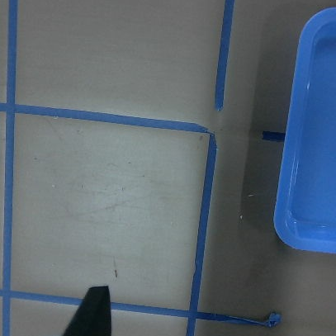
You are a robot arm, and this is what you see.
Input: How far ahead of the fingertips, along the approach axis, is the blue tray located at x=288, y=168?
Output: Looks like 26.3 centimeters.
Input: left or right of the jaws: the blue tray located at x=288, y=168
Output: Going by the photo, right.
